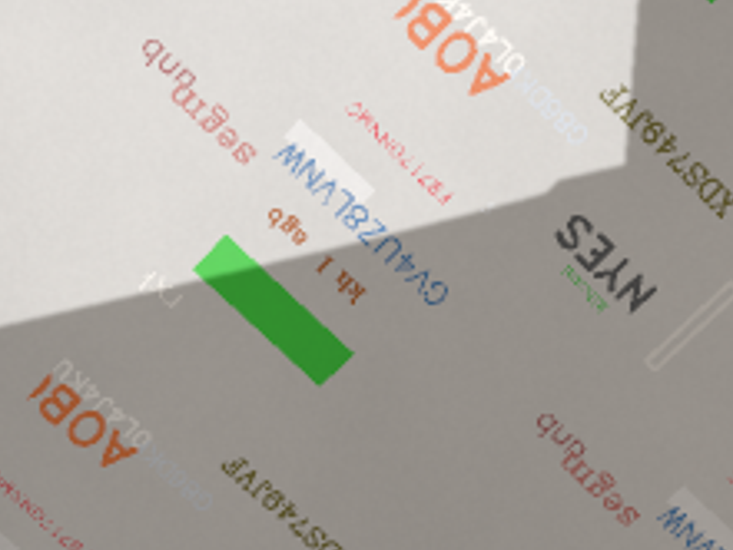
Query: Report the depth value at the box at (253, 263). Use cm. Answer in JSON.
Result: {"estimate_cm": 20.1}
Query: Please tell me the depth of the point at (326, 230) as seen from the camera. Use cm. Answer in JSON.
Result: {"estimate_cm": 19.9}
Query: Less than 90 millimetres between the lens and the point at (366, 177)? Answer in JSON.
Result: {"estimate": false}
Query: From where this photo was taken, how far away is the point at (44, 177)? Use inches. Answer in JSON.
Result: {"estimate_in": 7.9}
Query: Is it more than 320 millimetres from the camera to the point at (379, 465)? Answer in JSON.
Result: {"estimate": false}
